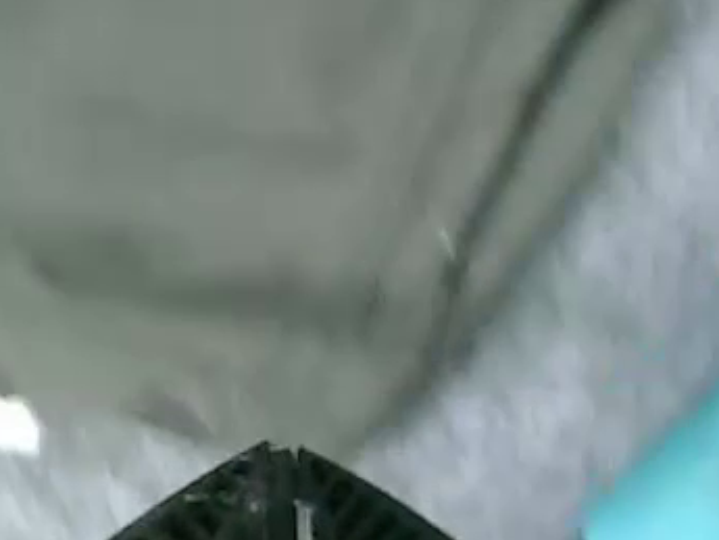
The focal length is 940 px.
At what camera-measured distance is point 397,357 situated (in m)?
0.20

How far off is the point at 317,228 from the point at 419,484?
6.5cm

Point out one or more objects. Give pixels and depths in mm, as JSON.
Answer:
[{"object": "dark shirt", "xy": [115, 132], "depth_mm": 188}]

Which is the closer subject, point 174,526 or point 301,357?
point 174,526

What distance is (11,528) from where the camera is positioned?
0.717 ft

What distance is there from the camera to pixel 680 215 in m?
0.20

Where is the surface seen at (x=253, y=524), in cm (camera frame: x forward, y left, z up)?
(11.8, 1.4, -3.2)

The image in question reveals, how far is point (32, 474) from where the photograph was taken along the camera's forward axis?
0.701ft

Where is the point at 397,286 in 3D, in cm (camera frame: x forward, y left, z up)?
(19.8, -0.8, -0.4)

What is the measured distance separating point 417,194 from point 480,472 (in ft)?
0.22

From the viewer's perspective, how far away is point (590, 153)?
0.19 meters

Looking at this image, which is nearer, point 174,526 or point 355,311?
point 174,526

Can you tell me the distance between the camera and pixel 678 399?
207 mm

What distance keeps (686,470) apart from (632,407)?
0.03 metres

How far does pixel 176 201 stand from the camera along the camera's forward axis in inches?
7.58

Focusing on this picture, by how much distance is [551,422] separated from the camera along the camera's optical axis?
209 millimetres

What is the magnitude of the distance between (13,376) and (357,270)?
0.259 ft
